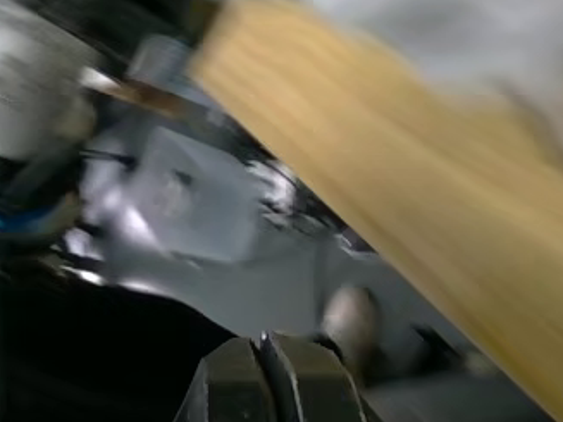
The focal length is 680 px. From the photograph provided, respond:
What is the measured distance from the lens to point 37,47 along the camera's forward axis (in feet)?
0.886

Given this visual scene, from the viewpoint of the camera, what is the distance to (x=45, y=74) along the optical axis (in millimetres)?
275

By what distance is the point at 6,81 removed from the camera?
0.269 m

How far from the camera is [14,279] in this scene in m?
0.344

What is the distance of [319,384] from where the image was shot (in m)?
0.074

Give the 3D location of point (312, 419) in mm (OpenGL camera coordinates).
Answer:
(3, -22, -69)

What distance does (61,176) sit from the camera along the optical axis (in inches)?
12.75

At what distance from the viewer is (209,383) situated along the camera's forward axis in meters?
0.075

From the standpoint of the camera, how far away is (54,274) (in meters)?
0.378

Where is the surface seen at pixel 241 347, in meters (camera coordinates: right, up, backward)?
(-0.005, -0.018, -0.088)

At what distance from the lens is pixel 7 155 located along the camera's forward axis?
0.294 metres
